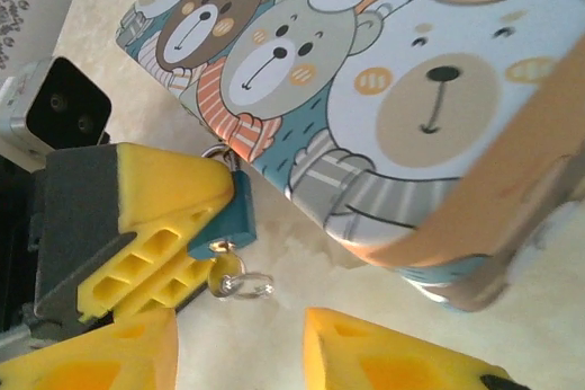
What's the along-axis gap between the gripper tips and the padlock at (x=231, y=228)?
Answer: roughly 5.1 cm
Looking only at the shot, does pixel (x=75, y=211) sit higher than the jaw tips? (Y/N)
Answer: Y
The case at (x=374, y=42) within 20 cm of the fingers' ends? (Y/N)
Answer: Y
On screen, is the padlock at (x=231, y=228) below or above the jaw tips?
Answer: above
